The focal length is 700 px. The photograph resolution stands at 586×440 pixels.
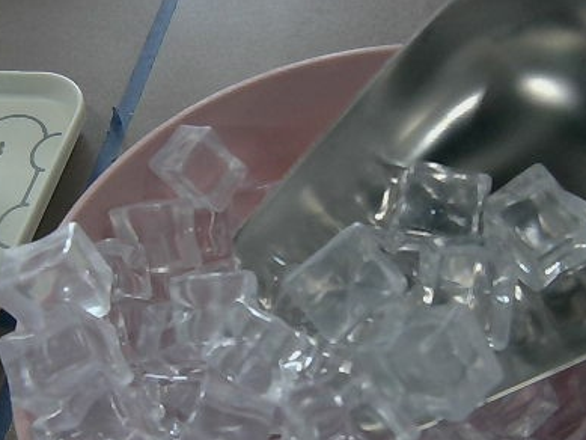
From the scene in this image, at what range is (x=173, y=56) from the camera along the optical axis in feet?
1.384

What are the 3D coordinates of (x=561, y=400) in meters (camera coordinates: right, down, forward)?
(0.080, 0.054, 0.206)

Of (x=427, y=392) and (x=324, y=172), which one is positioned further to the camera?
(x=324, y=172)

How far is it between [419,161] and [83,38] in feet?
0.978

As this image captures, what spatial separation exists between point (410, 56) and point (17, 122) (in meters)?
0.258

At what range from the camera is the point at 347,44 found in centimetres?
41.8

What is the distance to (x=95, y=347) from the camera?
0.187 metres

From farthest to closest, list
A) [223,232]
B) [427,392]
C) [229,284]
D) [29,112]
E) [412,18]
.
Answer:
[412,18], [29,112], [223,232], [229,284], [427,392]

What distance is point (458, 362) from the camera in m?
0.177

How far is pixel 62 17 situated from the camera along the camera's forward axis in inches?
17.96

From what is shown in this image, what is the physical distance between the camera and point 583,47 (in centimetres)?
19.3

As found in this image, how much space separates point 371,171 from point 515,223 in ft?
0.148

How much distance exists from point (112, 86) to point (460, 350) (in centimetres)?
29.3

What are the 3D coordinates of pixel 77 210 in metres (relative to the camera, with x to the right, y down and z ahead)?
(-0.069, -0.003, 0.226)

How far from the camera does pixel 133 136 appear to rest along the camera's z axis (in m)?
0.379

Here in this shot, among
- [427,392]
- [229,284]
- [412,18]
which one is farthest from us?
[412,18]

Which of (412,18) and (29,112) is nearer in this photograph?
(29,112)

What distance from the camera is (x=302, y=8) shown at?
445mm

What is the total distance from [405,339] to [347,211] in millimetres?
50

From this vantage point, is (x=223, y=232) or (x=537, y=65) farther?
(x=223, y=232)

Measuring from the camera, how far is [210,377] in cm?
18.6

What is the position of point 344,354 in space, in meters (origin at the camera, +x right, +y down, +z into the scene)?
(0.013, 0.034, 0.176)

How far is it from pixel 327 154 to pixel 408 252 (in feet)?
0.142
